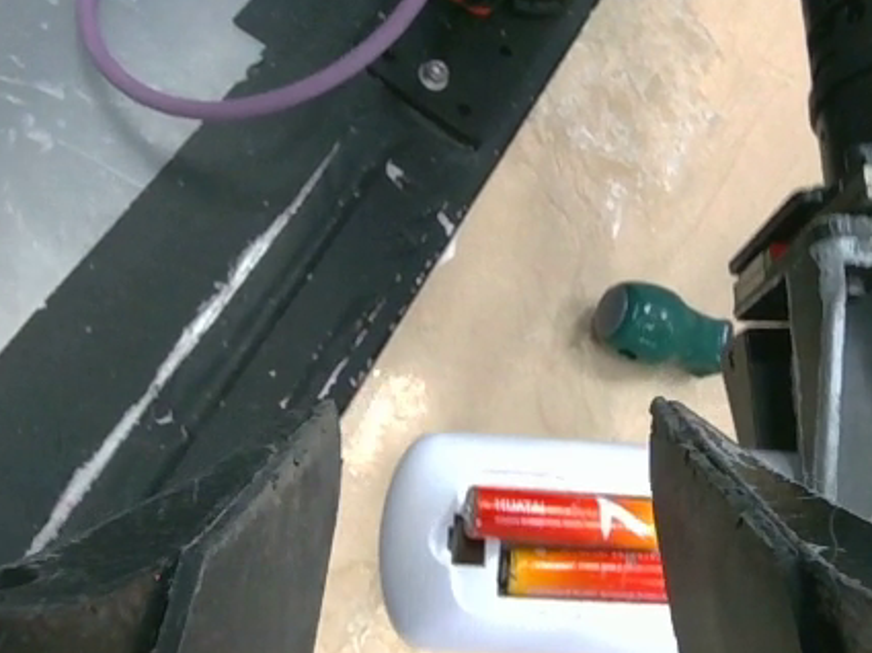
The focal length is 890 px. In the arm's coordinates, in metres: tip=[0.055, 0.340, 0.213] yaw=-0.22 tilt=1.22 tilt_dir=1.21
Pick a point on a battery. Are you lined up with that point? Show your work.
Battery: pixel (530, 518)
Where the gripper would land, going straight down: (419, 463)
Offset right in the picture: about 0.019 m
Offset up in the picture: about -0.011 m
Picture right, in the arm's axes = (cos(yaw), sin(yaw)) = (cos(-0.22), sin(-0.22)) = (0.976, -0.218)
Picture up, in the arm's axes = (-sin(yaw), cos(yaw)) = (0.218, 0.976)
Move = offset right * picture right + offset up * picture up = 0.019 * (0.976, -0.218) + (-0.011) * (0.218, 0.976) = (0.016, -0.015) m
Target = tip + move = (0.055, 0.340) + (0.016, -0.015) = (0.071, 0.325) m
Distance to move = sqrt(0.016^2 + (-0.015)^2) = 0.022 m
Lined up (within 0.02 m)? 0.022 >= 0.02, so no
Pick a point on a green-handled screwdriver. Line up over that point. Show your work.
Green-handled screwdriver: pixel (651, 325)
Where the gripper would land, going straight down: (419, 463)
Offset right in the picture: about 0.128 m
Offset up in the picture: about 0.081 m
Picture right, in the arm's axes = (cos(yaw), sin(yaw)) = (cos(-0.22), sin(-0.22)) = (0.976, -0.218)
Picture up, in the arm's axes = (-sin(yaw), cos(yaw)) = (0.218, 0.976)
Move = offset right * picture right + offset up * picture up = 0.128 * (0.976, -0.218) + 0.081 * (0.218, 0.976) = (0.143, 0.051) m
Target = tip + move = (0.055, 0.340) + (0.143, 0.051) = (0.198, 0.391) m
Distance to move = sqrt(0.143^2 + 0.051^2) = 0.152 m
Lined up before the move (within 0.02 m)? 0.152 >= 0.02, so no
